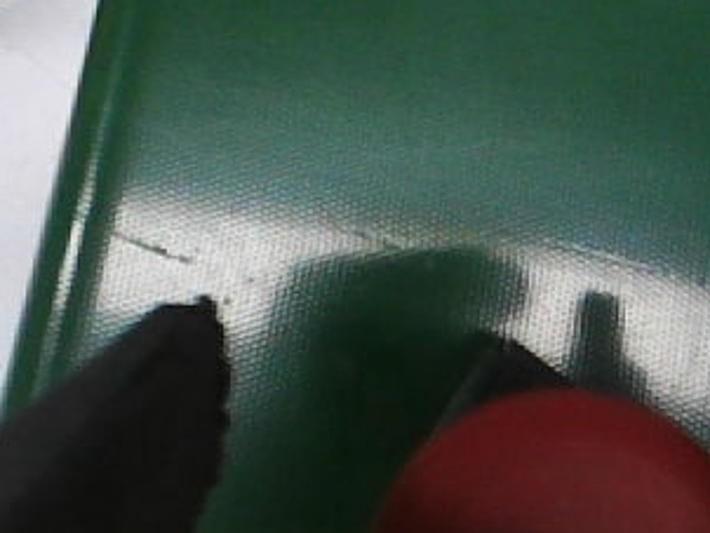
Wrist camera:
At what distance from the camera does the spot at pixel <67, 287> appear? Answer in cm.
I'd say 18.9 centimeters.
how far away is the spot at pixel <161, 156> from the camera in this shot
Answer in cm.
Depth: 18.8 centimeters.
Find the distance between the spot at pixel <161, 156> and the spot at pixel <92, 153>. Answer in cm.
It's about 1.1 centimeters.
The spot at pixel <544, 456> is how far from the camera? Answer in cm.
Looks like 10.9 centimeters.
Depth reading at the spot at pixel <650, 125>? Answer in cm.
18.2 centimeters.
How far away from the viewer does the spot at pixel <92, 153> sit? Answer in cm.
18.9 centimeters, roughly.
